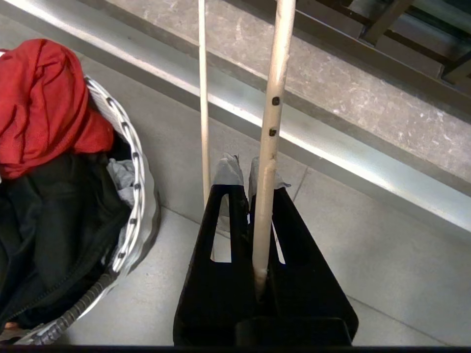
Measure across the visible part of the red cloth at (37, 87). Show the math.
Real size ≈ 12.5 cm
Opposite edges: (25, 42), (57, 155)
Apparent size = sqrt((57 - 25)^2 + (155 - 42)^2) = 117 px
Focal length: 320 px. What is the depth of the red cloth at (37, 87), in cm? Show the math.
Depth = focal length * real size / apparent size = 320 * 12.5 / 117 = 34.2 cm
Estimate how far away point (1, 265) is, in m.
0.347
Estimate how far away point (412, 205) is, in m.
0.662
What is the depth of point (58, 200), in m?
0.351
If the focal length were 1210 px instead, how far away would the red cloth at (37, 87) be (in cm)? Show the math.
Depth = focal length * real size / apparent size = 1210 * 12.5 / 117 = 129.3 cm
